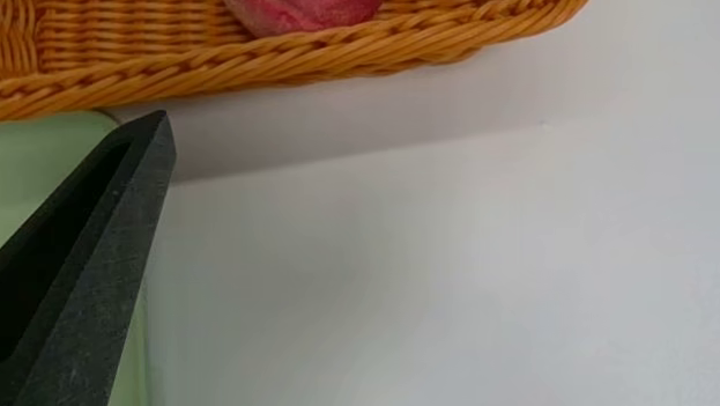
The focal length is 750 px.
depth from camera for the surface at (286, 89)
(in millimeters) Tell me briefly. 378 millimeters, roughly.
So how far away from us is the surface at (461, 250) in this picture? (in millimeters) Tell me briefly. Around 347 millimeters.
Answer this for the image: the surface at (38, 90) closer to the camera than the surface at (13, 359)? no
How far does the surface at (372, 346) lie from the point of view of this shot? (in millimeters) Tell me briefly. Looks like 339 millimeters.
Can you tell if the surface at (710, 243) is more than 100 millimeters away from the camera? yes
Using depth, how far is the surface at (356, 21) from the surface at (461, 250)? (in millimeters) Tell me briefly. Around 115 millimeters, point to point.
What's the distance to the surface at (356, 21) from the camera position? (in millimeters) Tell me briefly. Around 317 millimeters.
